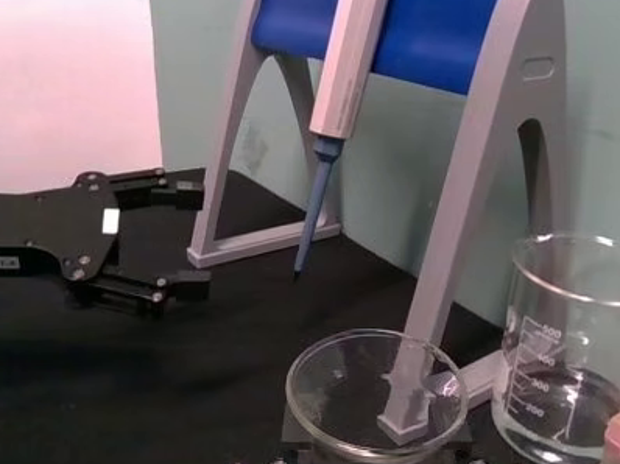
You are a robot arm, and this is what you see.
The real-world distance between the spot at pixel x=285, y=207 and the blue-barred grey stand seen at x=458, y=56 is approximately 416 mm.
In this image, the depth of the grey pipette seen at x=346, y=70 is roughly 392 mm.
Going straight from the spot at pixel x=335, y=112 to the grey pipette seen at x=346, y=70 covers 28 mm.
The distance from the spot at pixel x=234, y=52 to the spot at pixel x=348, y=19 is 182 mm.
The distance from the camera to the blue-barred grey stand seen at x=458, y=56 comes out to 347 mm.
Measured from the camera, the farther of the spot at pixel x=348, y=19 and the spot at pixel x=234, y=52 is the spot at pixel x=234, y=52.
